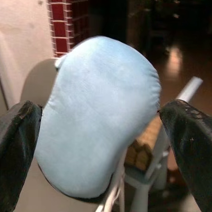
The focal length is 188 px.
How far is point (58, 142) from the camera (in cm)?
55.4
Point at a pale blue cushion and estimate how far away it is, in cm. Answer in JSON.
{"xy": [99, 113], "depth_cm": 48.7}
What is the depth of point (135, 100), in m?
0.462
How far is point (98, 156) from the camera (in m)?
0.499
